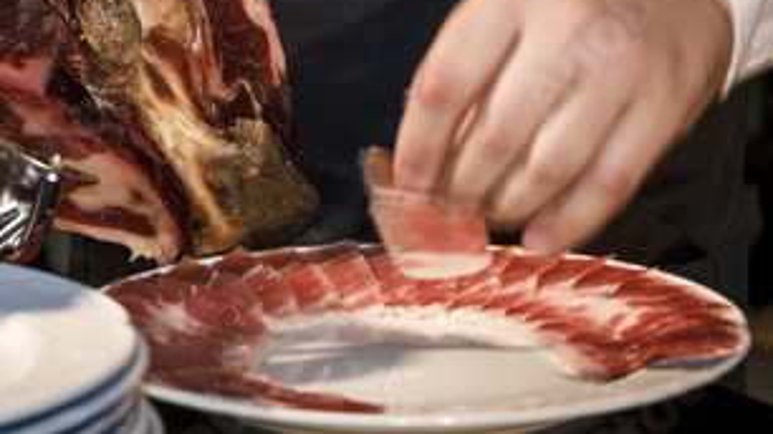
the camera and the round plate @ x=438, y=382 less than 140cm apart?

yes

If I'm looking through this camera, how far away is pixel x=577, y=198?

Somewhere near 84.7cm.

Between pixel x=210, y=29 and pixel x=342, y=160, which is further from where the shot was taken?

Looks like pixel x=342, y=160.

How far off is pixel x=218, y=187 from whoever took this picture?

Approximately 105.6cm.

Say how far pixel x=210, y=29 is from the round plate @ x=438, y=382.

Roughly 29.3cm in a straight line.

